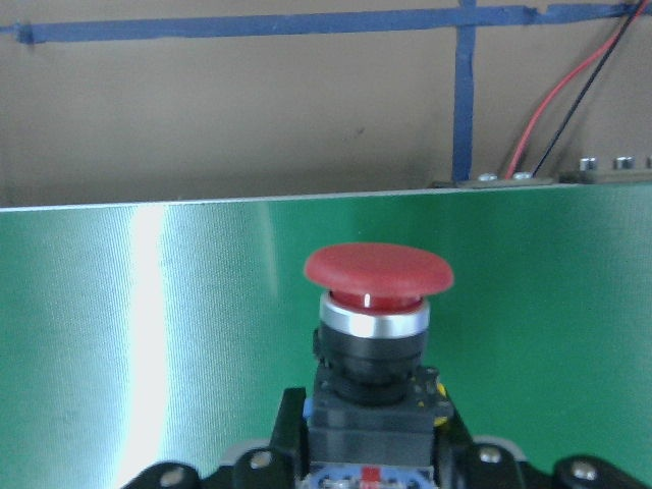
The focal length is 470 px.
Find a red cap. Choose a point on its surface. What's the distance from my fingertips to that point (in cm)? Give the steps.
Where the fingertips would meet: at (362, 415), depth ≈ 16.0 cm
Red cap: at (374, 277), depth ≈ 12.7 cm
Forward = object depth - fingertip depth = 12.7 - 16.0 = -3.3 cm
Right of the fingertips ≈ 0.1 cm
Down from the fingertips ≈ -4.9 cm
Distance = sqrt(forward^2 + right^2 + down^2) = sqrt((-3.3)^2 + 0.1^2 + (-4.9)^2) = 5.9 cm
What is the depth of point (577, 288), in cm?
20.2
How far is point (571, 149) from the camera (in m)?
0.262
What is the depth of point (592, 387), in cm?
20.9
